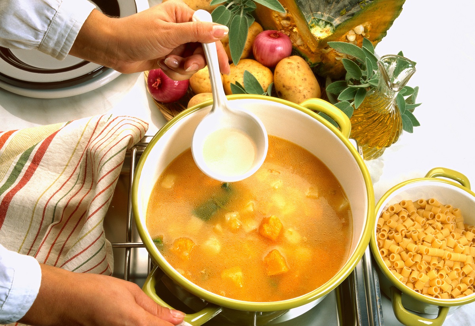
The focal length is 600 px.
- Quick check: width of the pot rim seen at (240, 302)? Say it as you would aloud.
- Nine inches.
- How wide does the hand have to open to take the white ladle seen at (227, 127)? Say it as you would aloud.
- Three inches.
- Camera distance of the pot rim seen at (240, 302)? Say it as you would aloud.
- Twenty-two inches.
